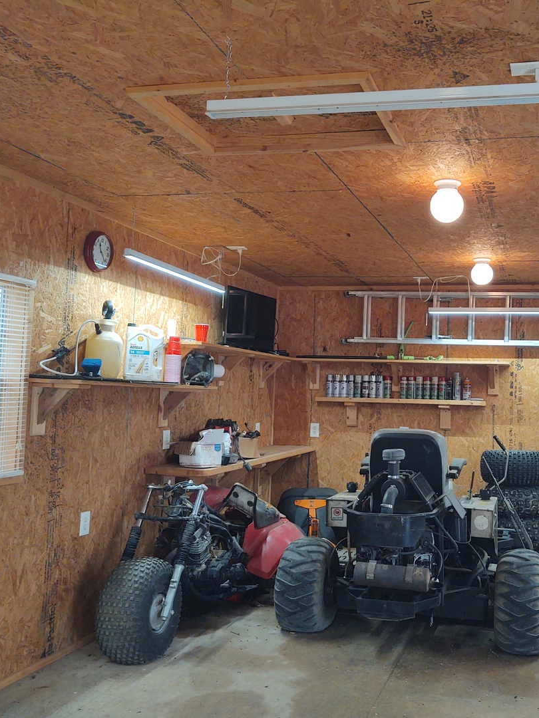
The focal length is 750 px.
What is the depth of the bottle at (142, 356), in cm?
424.7
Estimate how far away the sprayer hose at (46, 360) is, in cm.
362.7
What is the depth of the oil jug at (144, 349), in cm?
424.7
